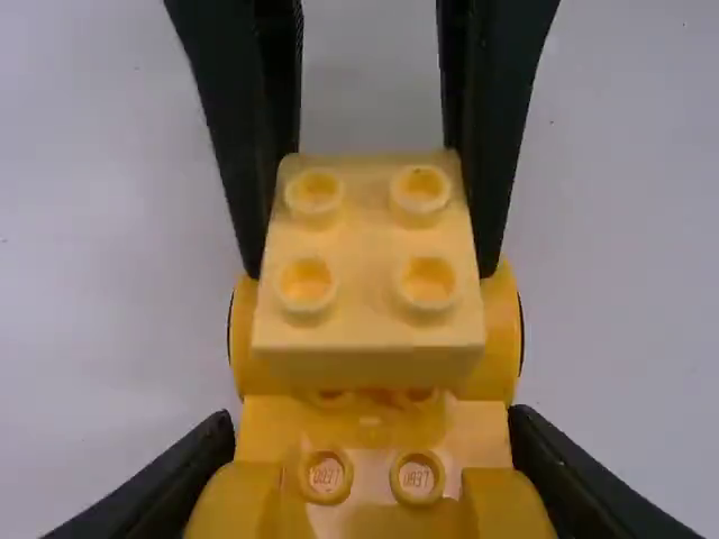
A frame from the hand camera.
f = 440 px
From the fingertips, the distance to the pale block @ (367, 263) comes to 1.8 in.
